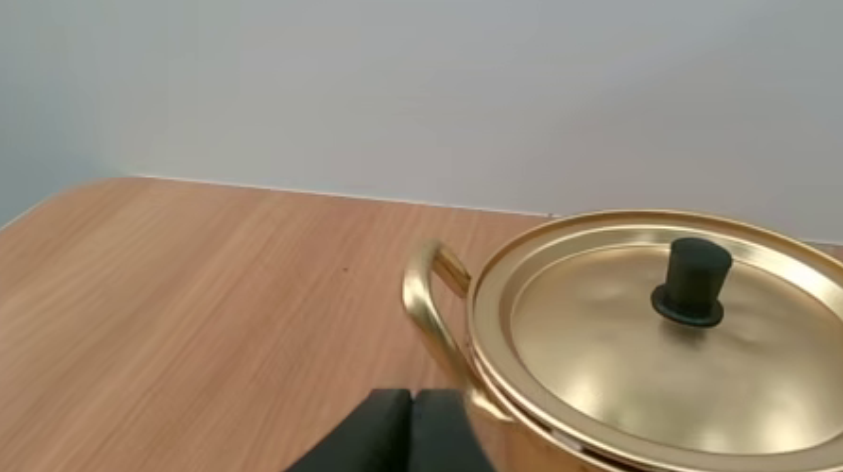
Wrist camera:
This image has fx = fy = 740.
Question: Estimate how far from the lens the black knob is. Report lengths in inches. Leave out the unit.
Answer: 10.4

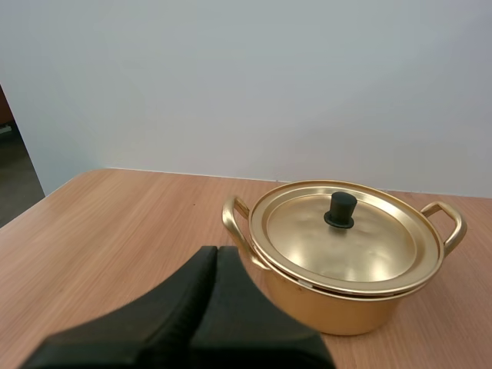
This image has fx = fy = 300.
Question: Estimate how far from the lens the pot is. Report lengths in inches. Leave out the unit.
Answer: 9.4

